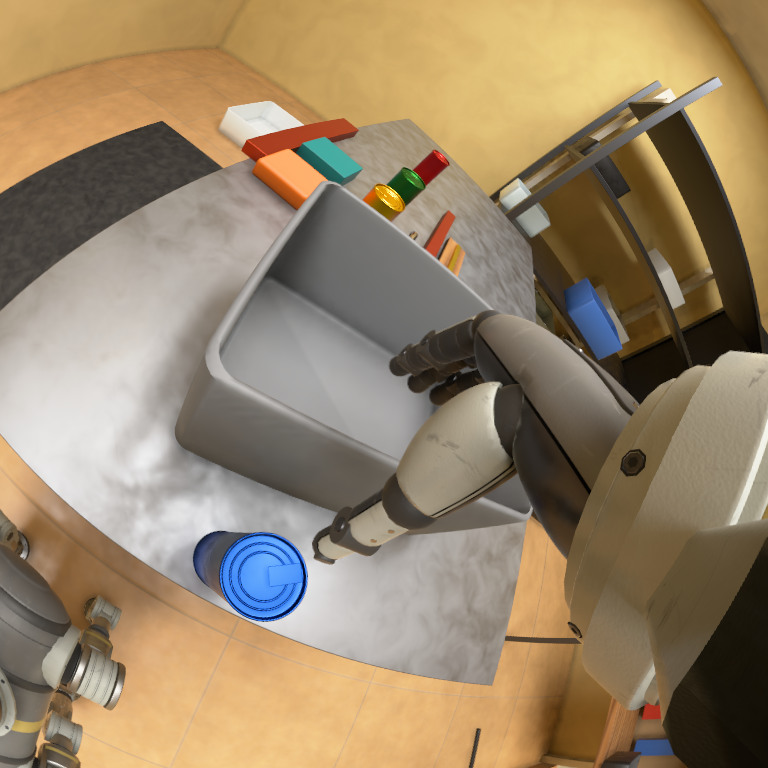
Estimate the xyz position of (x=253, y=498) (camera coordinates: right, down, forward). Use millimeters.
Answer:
(-135, 118, 326)

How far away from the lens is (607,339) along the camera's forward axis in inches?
76.73

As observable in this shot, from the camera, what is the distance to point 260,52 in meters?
1.967

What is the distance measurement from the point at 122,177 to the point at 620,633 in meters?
1.889

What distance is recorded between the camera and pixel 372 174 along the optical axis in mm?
757

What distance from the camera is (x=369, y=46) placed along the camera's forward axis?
182.1 cm

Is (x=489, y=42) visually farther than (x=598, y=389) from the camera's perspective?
Yes

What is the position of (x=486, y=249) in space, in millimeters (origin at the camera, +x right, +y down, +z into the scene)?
(333, -438, 1032)

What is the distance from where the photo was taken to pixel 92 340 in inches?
10.43

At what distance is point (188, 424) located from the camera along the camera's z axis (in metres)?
0.241

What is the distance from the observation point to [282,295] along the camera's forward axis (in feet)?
1.428

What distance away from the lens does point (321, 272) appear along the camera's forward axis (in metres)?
0.415

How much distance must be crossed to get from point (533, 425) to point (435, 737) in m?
1.912

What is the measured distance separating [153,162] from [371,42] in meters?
2.021

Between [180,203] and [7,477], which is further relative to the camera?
[7,477]

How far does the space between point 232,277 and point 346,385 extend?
0.685 ft

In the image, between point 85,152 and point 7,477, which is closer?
point 7,477

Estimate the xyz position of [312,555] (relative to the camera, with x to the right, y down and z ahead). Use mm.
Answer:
(-78, 187, 340)

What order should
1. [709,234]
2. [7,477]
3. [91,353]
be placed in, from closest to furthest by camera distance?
[91,353] → [7,477] → [709,234]

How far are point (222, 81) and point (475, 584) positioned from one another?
10.969ft

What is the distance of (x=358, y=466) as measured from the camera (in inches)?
9.26

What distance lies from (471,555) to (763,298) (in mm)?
4089

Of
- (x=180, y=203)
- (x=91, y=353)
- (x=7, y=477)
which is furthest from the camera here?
(x=7, y=477)
